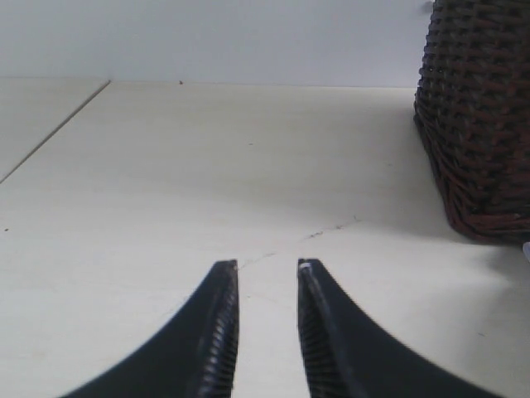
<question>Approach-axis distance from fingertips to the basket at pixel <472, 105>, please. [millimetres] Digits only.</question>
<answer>246</answer>
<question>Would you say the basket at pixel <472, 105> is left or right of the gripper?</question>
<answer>right</answer>
